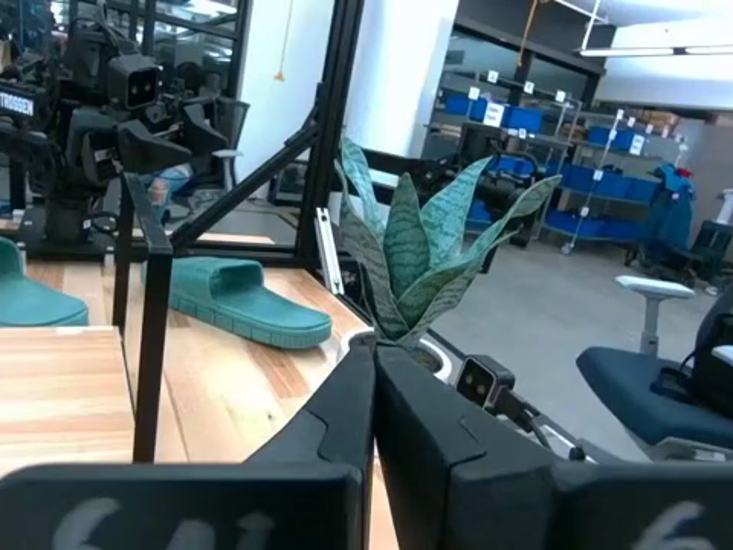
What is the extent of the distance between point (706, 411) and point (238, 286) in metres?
1.181

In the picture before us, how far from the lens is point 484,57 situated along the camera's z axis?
474.1cm

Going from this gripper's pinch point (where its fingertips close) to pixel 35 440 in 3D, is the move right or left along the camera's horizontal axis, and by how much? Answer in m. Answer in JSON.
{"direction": "left", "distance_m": 0.191}

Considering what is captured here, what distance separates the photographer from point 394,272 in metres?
0.385

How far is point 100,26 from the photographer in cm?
53.8

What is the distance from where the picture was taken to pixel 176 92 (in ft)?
1.877

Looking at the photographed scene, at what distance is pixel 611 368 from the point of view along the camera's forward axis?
1.349m

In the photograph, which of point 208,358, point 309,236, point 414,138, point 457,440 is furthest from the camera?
point 414,138

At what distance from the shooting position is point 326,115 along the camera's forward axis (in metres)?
0.785

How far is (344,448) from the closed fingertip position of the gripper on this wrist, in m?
0.048

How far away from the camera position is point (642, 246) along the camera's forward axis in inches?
195.90

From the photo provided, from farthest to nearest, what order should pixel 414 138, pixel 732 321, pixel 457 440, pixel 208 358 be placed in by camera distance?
pixel 414 138, pixel 732 321, pixel 208 358, pixel 457 440

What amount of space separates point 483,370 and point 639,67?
18.096 ft

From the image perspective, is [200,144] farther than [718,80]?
No

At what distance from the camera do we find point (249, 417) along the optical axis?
16.29 inches

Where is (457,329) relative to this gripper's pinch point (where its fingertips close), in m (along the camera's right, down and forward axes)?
(0.488, 0.276, 2.641)

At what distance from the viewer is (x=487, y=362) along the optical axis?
19.90 inches

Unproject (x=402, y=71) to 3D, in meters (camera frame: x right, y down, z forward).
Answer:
(0.289, -1.698, 4.169)

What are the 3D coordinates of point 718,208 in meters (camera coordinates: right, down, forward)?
(3.108, -0.588, 4.642)

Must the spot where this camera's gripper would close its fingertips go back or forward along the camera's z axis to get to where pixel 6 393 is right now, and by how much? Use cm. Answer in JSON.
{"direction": "forward", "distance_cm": 18.8}

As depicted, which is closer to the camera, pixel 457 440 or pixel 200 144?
pixel 457 440

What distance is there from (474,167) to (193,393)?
314 mm

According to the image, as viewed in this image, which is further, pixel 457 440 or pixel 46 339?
pixel 46 339

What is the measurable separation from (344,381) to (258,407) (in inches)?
14.66

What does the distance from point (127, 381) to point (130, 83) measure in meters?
0.339

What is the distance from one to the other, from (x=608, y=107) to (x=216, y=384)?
18.509ft

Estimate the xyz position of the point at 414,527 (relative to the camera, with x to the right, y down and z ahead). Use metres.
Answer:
(0.007, 0.038, 0.075)
